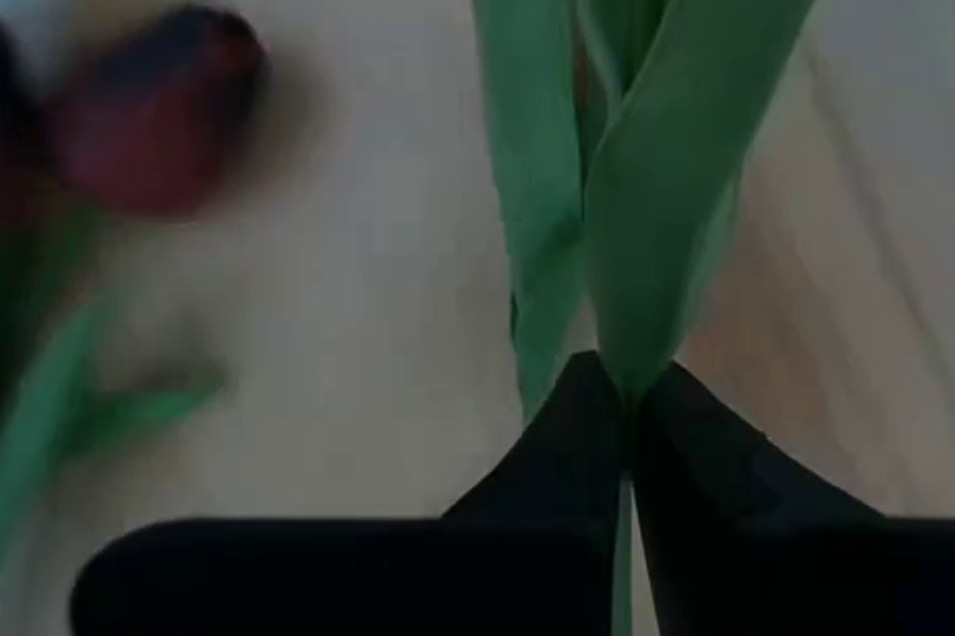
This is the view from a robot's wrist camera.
Please report the distance between the lens and the dark maroon tulip at pixel (152, 110).
a. 12.0 cm
b. 5.6 cm
c. 2.6 cm
d. 1.2 cm
a. 12.0 cm
